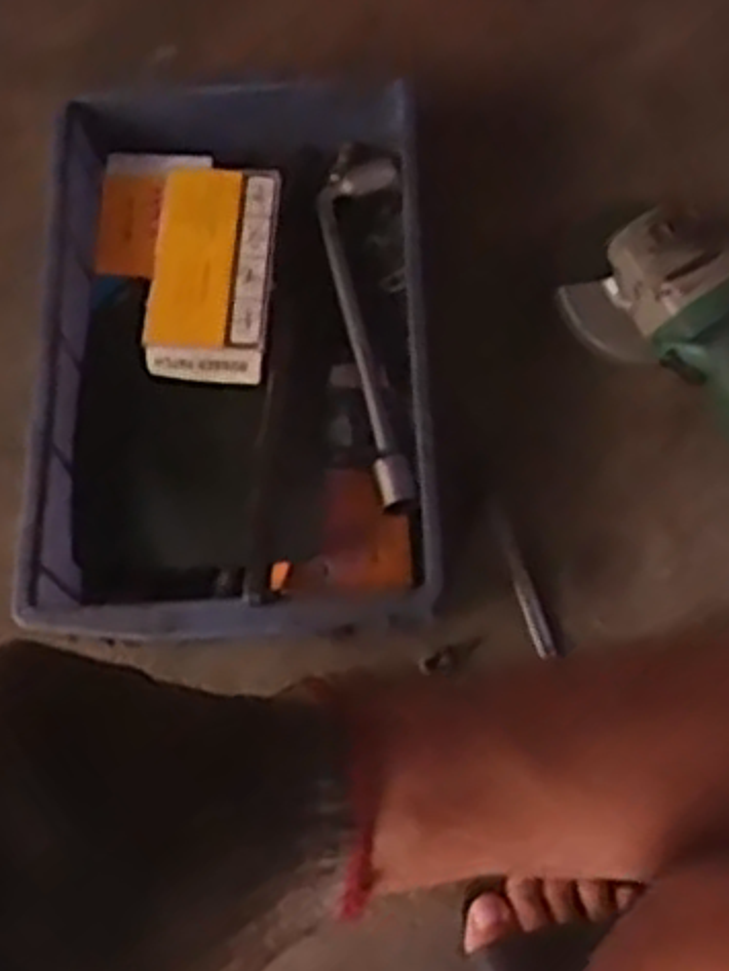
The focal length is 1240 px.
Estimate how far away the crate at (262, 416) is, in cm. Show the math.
Opposite edges: (229, 84), (229, 639)
Actual size ≈ 34.7 cm
Size in pixels = 639 − 84 = 555 px
Distance from the camera = focal length × actual size / size in pixels = 1240 × 34.7 / 555 = 77.5 cm
